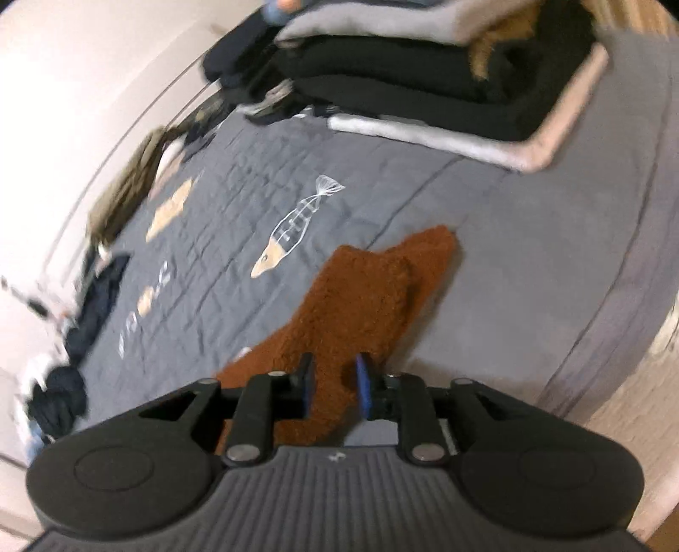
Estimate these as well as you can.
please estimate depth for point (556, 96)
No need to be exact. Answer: 16 cm
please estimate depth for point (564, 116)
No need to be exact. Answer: 18 cm
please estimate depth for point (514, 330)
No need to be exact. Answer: 15 cm
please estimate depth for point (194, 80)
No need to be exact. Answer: 129 cm
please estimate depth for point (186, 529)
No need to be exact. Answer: 3 cm
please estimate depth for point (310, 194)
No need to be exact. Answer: 33 cm
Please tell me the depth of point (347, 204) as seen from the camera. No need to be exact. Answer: 29 cm
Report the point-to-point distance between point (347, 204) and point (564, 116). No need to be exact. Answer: 21 cm
